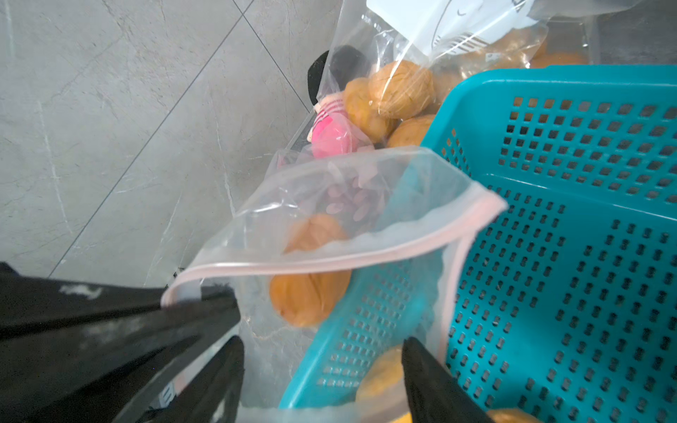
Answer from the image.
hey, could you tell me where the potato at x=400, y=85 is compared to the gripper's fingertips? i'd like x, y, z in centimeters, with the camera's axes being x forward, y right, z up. (14.1, 7.4, 16.8)
